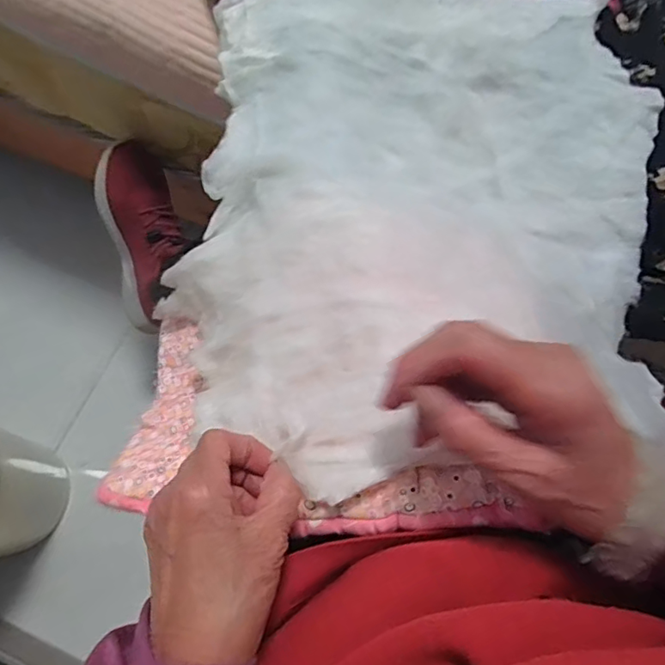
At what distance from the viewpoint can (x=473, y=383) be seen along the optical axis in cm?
21.9

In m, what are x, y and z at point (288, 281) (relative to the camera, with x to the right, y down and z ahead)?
(-0.028, -0.032, 0.357)

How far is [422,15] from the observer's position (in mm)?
441

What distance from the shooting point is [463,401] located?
22.3 cm

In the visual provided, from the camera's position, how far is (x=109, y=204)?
67.7 centimetres

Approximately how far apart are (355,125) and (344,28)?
77 millimetres

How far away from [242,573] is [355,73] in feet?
1.146

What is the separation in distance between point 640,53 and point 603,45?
0.156ft

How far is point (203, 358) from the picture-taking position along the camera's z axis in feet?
1.215

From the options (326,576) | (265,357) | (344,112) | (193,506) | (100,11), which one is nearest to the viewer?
(193,506)

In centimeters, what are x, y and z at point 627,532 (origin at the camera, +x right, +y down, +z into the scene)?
(11.3, 7.7, 20.6)

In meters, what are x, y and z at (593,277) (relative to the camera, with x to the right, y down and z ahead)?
(0.196, -0.040, 0.418)

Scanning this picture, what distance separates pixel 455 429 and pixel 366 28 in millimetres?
333

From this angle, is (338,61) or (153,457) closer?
(153,457)

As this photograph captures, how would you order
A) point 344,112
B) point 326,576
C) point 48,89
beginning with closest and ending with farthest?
point 326,576
point 344,112
point 48,89

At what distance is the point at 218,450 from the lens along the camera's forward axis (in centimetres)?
26.5

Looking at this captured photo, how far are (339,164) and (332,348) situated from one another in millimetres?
136

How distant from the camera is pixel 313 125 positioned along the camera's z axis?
1.285 ft

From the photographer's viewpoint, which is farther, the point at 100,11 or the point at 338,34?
the point at 100,11

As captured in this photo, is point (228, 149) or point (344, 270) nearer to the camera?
point (344, 270)

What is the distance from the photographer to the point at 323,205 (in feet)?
1.197

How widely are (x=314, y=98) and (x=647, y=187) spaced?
0.874 feet

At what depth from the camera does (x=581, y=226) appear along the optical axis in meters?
0.436
